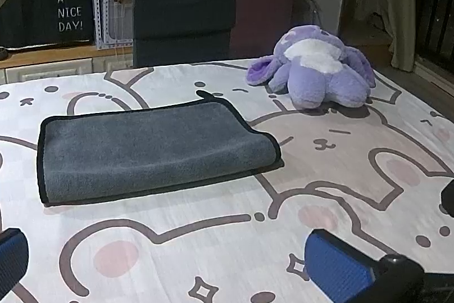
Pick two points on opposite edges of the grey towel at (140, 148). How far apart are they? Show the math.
Physical size ≈ 30.2 cm
Edge pixels: (36, 166), (255, 129)
Size in the image = √((255 − 36)² + (166 − 129)²) = 222 px
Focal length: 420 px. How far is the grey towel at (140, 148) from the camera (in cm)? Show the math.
Distance from the camera = focal length × physical size ÷ size in the image = 420 × 30.2 ÷ 222 = 57.1 cm
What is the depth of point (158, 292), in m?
0.365
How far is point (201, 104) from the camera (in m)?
0.655
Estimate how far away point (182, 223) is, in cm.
44.6
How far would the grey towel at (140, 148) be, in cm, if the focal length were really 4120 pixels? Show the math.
Distance from the camera = focal length × physical size ÷ size in the image = 4120 × 30.2 ÷ 222 = 560.5 cm
